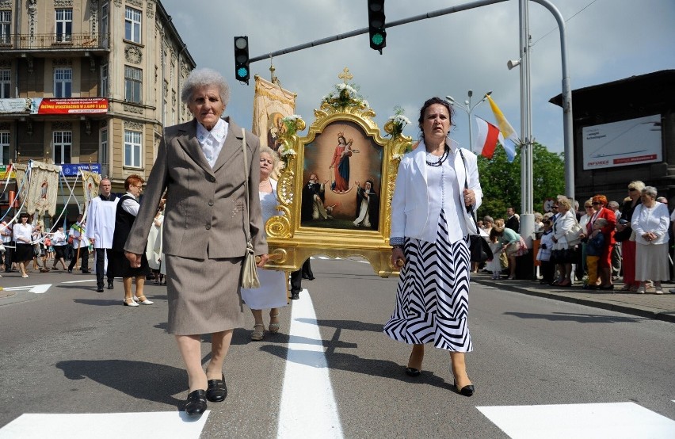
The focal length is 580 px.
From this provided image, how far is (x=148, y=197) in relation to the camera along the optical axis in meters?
3.72

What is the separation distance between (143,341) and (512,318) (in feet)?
15.6

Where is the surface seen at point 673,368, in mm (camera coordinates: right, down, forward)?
(2805, 1248, 4848)

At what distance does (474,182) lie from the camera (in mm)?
4395

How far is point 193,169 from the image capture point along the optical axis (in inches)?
143

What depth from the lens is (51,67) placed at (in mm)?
38844

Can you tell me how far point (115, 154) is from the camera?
1475 inches

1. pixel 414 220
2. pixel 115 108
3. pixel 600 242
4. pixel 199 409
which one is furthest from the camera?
pixel 115 108

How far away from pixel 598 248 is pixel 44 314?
32.7ft

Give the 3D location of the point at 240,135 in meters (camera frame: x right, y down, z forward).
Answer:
(-0.65, -0.56, 3.86)

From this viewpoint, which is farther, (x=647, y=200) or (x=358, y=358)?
(x=647, y=200)

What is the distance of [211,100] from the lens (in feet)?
12.4

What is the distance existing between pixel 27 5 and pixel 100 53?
627 centimetres

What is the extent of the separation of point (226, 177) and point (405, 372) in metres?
2.01

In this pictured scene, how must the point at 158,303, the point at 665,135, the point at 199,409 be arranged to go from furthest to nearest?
the point at 665,135 → the point at 158,303 → the point at 199,409

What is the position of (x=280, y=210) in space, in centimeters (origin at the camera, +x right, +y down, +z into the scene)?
(-64, -10, 641)

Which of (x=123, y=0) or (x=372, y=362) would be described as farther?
(x=123, y=0)

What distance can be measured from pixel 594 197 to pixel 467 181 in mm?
9005

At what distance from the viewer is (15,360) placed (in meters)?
4.88

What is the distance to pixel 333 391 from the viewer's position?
12.7 feet

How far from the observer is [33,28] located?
126 ft

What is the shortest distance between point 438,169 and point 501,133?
15.1 m

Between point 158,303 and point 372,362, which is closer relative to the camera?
point 372,362
